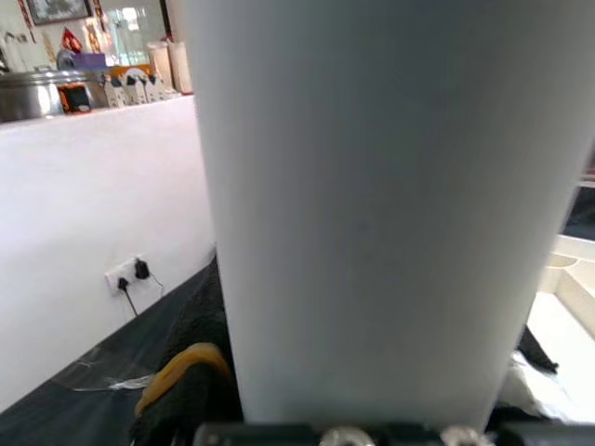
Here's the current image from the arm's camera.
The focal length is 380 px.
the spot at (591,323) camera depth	35.6cm
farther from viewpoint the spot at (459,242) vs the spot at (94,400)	the spot at (94,400)
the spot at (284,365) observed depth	6.1cm
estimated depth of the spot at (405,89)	4.1cm
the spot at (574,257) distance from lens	43.4cm
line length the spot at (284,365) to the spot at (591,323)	41.7cm
